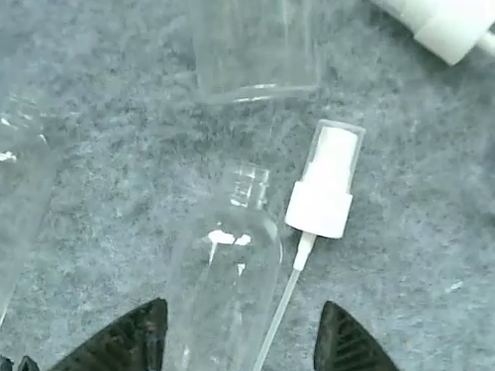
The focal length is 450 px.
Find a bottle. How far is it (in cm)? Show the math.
Position in the image: (228, 248)
Edge pixels: (168, 297), (271, 315)
Apparent size = sqrt((271 - 168)^2 + (315 - 297)^2) = 105 px
True size ≈ 4.7 cm
Depth = focal length * true size / apparent size = 450 * 4.7 / 105 = 20.1 cm
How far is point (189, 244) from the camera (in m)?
0.193
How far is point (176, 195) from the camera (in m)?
0.189
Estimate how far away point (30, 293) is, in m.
0.213
